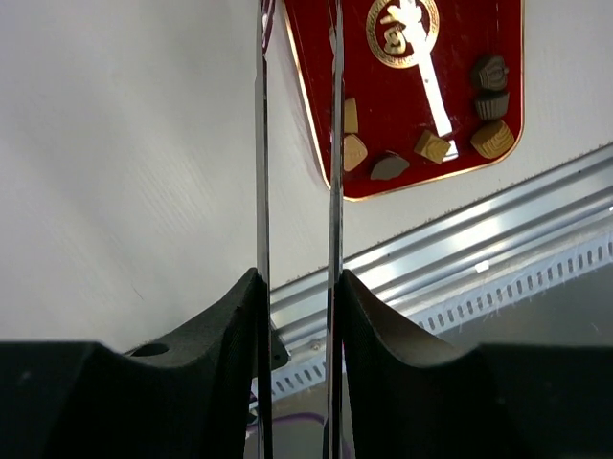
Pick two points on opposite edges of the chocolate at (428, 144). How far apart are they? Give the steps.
True size ~ 2.4 cm
Edge pixels: (419, 139), (444, 154)
Apparent size = sqrt((444 - 419)**2 + (154 - 139)**2) = 29 px
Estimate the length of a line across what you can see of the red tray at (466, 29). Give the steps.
True size ~ 12.9 cm
Edge pixels: (356, 99), (522, 99)
Apparent size = 522 - 356 = 166 px
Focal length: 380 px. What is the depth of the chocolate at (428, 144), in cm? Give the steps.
Distance = focal length * true size / apparent size = 380 * 2.4 / 29 = 31.4 cm
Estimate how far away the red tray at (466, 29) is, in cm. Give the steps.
Distance = focal length * true size / apparent size = 380 * 12.9 / 166 = 29.5 cm
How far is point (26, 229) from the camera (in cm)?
31.0
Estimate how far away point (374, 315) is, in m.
0.095
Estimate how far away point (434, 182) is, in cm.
33.4
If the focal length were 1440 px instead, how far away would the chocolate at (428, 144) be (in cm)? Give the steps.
Distance = focal length * true size / apparent size = 1440 * 2.4 / 29 = 119.2 cm
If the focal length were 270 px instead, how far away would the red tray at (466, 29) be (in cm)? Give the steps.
Distance = focal length * true size / apparent size = 270 * 12.9 / 166 = 21.0 cm
